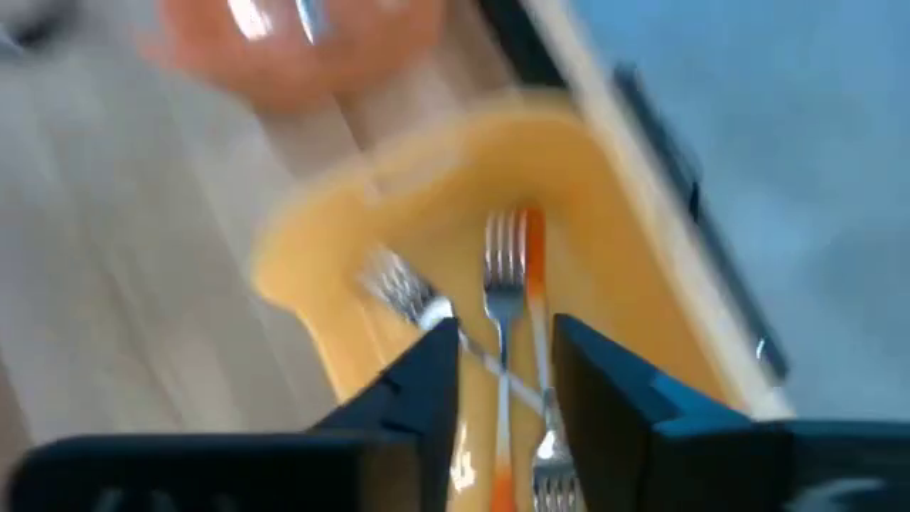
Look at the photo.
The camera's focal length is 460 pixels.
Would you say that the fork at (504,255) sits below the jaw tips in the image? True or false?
False.
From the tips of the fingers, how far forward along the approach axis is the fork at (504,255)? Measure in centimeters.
12.3 centimeters in the pointing direction.
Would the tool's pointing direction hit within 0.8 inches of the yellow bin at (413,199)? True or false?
False.
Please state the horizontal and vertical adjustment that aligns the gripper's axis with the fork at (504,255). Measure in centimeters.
You'd move 0.9 centimeters to the right and 2.6 centimeters down.
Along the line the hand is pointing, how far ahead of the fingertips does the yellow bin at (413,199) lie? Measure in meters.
0.120 meters or so.
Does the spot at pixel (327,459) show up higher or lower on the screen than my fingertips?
In the picture, the spot at pixel (327,459) appears lower than the fingertips.
